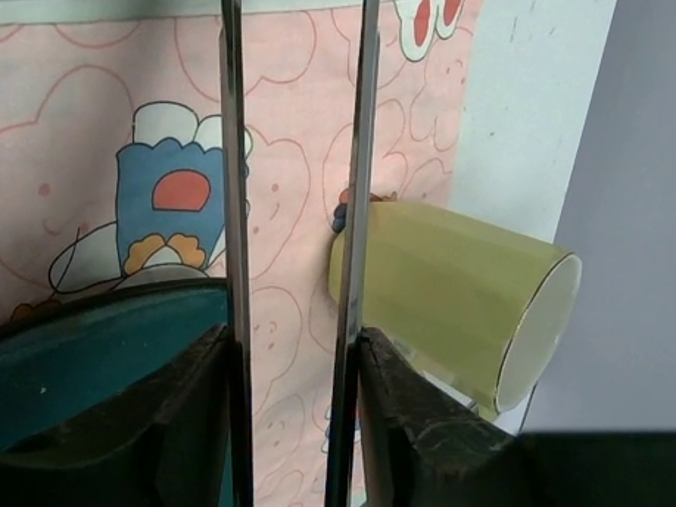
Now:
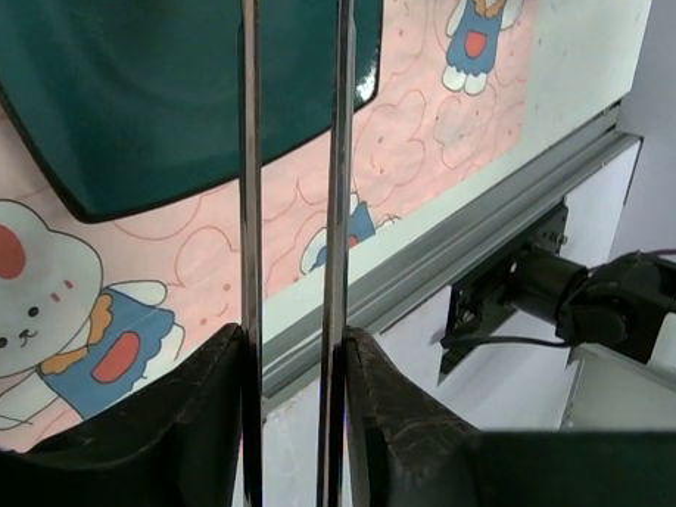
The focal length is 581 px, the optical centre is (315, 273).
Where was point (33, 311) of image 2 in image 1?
out of view
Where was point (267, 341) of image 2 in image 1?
out of view
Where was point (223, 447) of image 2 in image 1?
on the gripper
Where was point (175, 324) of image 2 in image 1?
out of view
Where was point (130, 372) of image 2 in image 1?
out of view
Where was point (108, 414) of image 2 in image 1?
on the gripper
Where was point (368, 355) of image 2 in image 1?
on the gripper
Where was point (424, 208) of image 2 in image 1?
out of view
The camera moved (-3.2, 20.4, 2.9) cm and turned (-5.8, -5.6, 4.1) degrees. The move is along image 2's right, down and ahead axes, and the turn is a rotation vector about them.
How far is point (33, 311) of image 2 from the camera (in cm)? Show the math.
In image 1: out of view, so can't triangulate
Depth ≈ 23.4 cm
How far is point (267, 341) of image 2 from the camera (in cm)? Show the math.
In image 1: out of view, so can't triangulate
Depth ≈ 35.3 cm
